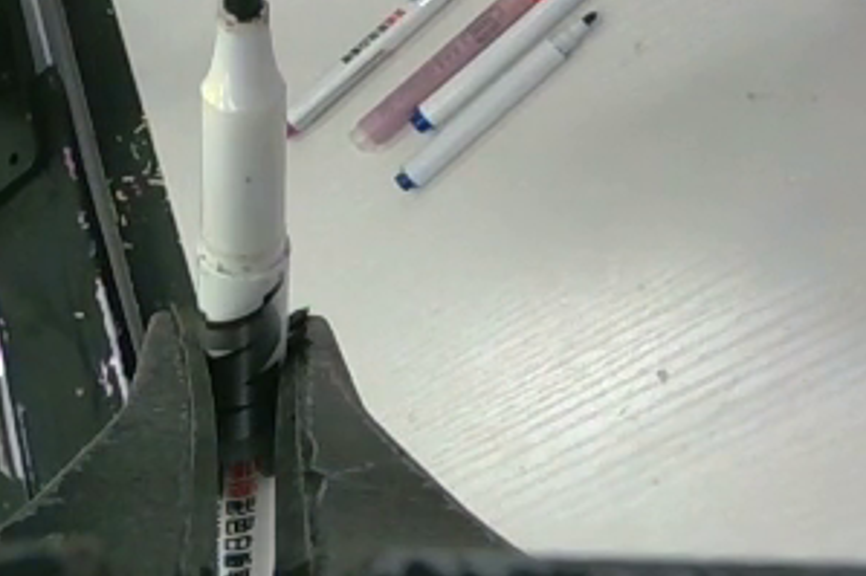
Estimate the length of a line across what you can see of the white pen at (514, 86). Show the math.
Actual span: about 8.7 cm
Edge pixels: (401, 187), (596, 14)
Span in pixels = sqrt((596 - 401)^2 + (187 - 14)^2) = 261 px
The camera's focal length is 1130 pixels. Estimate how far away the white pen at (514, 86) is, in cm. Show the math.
Depth = focal length * actual span / span in pixels = 1130 * 8.7 / 261 = 37.7 cm
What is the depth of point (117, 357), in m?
0.464
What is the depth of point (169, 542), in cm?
7.6
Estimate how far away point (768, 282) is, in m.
0.322
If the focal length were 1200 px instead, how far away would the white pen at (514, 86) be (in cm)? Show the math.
Depth = focal length * actual span / span in pixels = 1200 * 8.7 / 261 = 40.0 cm
